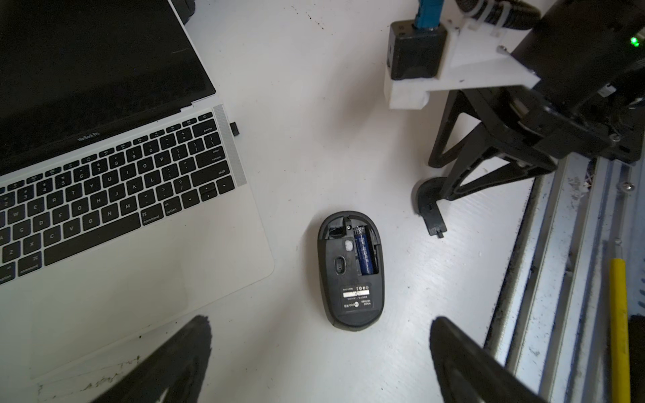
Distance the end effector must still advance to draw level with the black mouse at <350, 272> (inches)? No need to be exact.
3 inches in the pointing direction.

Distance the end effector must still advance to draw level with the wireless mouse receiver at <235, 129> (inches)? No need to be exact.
8 inches in the pointing direction.

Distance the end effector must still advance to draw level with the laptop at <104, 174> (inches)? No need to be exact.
7 inches in the pointing direction.

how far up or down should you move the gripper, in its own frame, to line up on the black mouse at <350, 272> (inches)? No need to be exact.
In the gripper frame, the vertical correction needed to align with the black mouse at <350, 272> is 2 inches down.

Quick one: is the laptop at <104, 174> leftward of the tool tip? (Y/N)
Y

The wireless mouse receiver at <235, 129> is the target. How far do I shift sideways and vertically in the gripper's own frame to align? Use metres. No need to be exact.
Go 0.10 metres to the left and 0.04 metres up.

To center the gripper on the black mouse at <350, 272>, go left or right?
right

